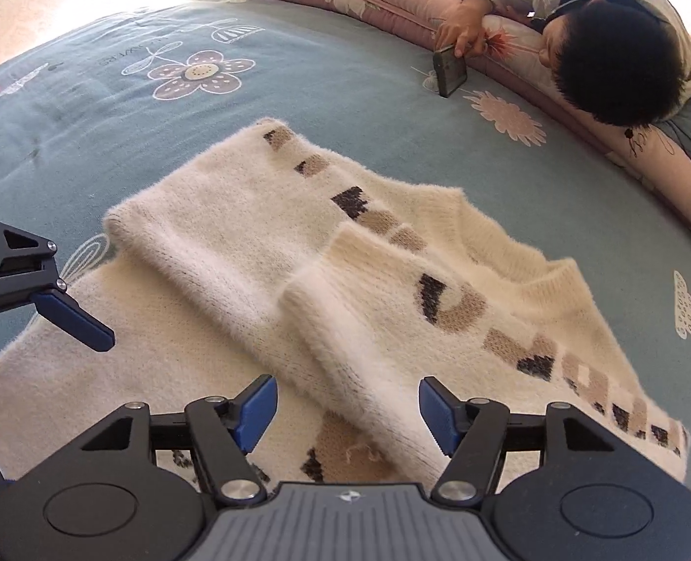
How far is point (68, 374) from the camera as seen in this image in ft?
0.594

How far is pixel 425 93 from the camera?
1.608 feet

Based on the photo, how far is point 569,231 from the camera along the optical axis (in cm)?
36.3

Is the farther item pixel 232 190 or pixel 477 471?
pixel 232 190

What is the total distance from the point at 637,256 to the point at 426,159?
30.9 centimetres

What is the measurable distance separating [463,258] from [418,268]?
6.4 cm

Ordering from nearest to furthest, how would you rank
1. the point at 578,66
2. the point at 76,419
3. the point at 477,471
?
1. the point at 477,471
2. the point at 76,419
3. the point at 578,66

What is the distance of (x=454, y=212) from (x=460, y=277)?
0.070 meters

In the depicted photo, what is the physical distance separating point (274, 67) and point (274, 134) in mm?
242

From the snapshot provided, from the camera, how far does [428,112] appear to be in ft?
1.484

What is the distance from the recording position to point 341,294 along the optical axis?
0.761ft

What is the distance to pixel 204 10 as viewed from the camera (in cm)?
66.6

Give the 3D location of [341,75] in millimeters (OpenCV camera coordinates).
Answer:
(-7, -301, 481)

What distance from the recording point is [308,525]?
44mm

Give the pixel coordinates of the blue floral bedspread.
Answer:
(116, 108)

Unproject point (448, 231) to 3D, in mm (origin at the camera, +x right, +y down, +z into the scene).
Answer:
(86, -42, 300)

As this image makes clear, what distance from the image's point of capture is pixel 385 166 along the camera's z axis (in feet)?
1.187

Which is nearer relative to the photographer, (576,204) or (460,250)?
(460,250)
